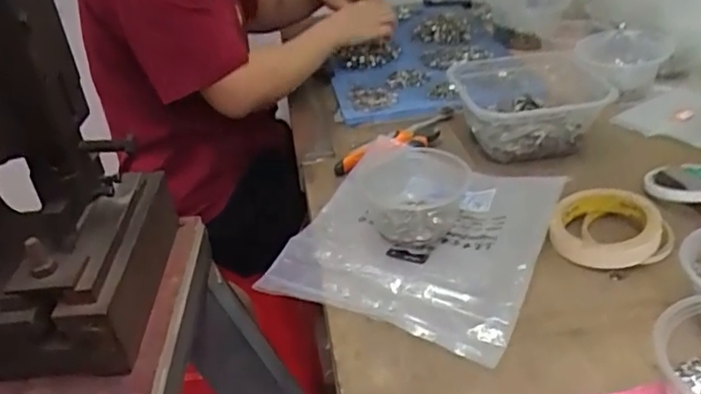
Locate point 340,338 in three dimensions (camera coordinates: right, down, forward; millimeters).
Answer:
(-8, 118, 498)

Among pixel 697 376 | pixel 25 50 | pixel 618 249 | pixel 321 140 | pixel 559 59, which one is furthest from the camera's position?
pixel 559 59

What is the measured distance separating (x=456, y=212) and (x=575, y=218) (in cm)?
11.9

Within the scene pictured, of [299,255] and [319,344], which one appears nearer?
[299,255]

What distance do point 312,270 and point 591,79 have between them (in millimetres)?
589

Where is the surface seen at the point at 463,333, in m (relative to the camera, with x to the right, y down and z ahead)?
(0.094, 0.114, 0.496)

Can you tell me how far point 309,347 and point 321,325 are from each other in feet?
0.18

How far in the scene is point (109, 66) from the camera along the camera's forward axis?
878 millimetres

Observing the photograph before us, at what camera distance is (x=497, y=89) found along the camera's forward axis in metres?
0.90

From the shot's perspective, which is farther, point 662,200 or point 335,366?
point 662,200

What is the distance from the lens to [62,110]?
518mm

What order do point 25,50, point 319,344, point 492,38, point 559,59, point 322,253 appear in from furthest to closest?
1. point 319,344
2. point 492,38
3. point 559,59
4. point 322,253
5. point 25,50

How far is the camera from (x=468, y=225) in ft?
2.02

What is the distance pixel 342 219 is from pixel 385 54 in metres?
0.45

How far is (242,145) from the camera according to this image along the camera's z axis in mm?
930

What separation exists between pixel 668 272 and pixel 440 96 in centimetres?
42.8

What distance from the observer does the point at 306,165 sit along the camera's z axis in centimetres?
76.8

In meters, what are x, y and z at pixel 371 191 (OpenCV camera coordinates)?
(0.023, -0.006, 0.653)

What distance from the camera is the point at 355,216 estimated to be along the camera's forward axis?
2.096 ft

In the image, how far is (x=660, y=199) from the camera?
60.5 cm

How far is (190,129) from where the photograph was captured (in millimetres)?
912

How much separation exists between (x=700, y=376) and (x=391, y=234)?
0.958 feet

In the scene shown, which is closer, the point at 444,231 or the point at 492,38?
the point at 444,231
